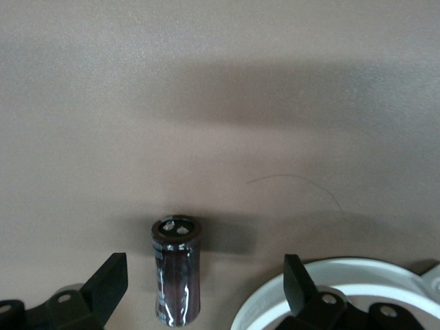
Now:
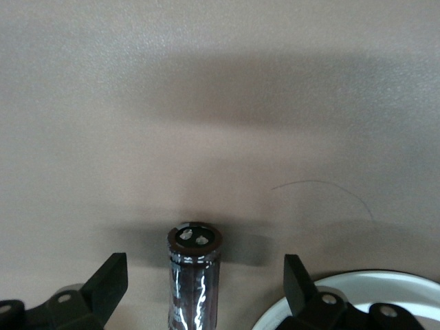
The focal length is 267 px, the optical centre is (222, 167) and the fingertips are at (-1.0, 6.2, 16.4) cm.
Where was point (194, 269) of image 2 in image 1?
[176, 256]
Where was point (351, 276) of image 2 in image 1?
[324, 263]
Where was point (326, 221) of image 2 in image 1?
[297, 212]
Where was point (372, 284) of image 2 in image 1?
[343, 270]
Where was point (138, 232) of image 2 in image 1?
[127, 225]
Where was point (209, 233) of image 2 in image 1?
[189, 224]
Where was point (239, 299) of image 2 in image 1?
[221, 287]
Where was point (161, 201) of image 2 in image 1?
[148, 196]
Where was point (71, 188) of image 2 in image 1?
[65, 186]
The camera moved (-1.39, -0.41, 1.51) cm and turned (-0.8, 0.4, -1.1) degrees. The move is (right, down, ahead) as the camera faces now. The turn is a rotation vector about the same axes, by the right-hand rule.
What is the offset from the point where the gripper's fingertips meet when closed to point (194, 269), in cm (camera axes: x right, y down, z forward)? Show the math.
Same point in image 1: (176, 256)
Lens distortion: small
Corrected for the turn = (176, 256) rotated by (0.8, -0.4, 1.1) degrees = (173, 251)
Disparity in x = 173 - 194 = -21 px
Pixels from centre = 173 - 222 = -49 px
Depth = (focal length × move right - pixels from centre × move ahead) / disparity = (267 × (-1.39) - (-49) × 1.51) / (-21) = (-371.13 - (-73.99)) / (-21) = -297.14 / (-21) = 14.1 cm
Right of the camera = (x - centre x) × depth / focal length = (194 - 222) × 14.1 / 267 = -1.5 cm
Down from the camera = (y - centre y) × depth / focal length = (269 - 167) × 14.1 / 267 = 5.4 cm
From the fingertips = (right, down, depth) - fingertips = (-1.5, 5.4, 14.1) - (-1.0, 6.2, 16.4) = (-0.5, -0.8, -2.3) cm
Between the fingers? maybe
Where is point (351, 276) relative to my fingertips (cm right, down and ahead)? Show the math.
Same point in image 1: (324, 263)
Lens distortion: small
Corrected for the turn = (324, 263) rotated by (0.8, -0.4, 1.1) degrees = (320, 260)
Disparity in x = 320 - 351 = -31 px
Pixels from centre = 320 - 222 = 98 px
Depth = (focal length × move right - pixels from centre × move ahead) / disparity = (267 × (-1.39) - 98 × 1.51) / (-31) = (-371.13 - 147.98) / (-31) = -519.11 / (-31) = 16.7 cm
Right of the camera = (x - centre x) × depth / focal length = (351 - 222) × 16.7 / 267 = 8.1 cm
Down from the camera = (y - centre y) × depth / focal length = (276 - 167) × 16.7 / 267 = 6.8 cm
From the fingertips = (right, down, depth) - fingertips = (8.1, 6.8, 16.7) - (-1.0, 6.2, 16.4) = (9.1, 0.6, 0.3) cm
Between the fingers? no
